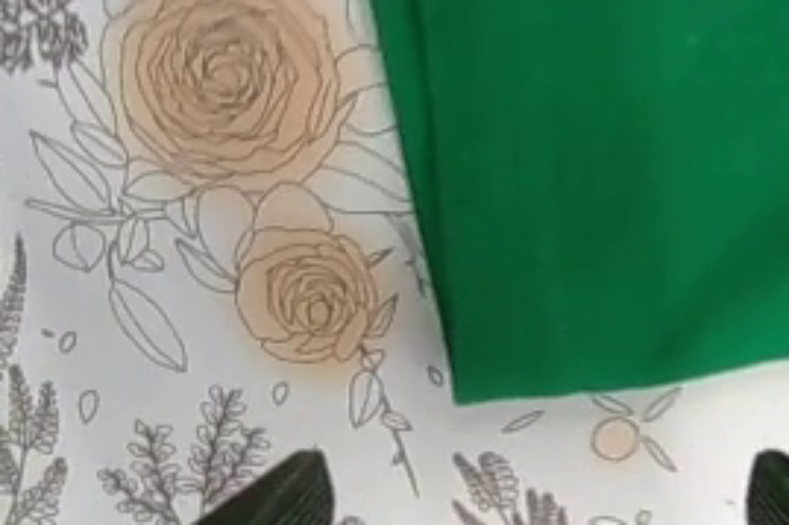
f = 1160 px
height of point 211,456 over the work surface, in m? 0.000
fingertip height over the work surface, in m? 0.070
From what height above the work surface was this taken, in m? 0.204
